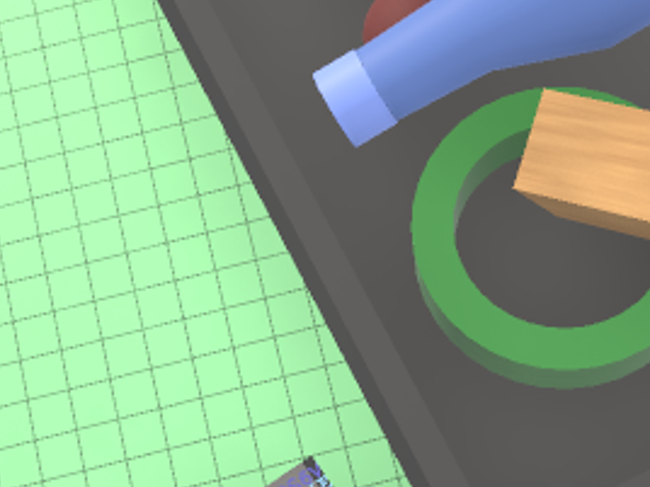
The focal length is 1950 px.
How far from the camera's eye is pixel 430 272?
678 millimetres

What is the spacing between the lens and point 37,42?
0.751 meters

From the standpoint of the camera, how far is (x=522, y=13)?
651 mm

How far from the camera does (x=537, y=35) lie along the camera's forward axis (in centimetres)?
65.5

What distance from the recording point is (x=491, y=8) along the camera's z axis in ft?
2.147

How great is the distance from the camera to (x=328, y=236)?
635 mm
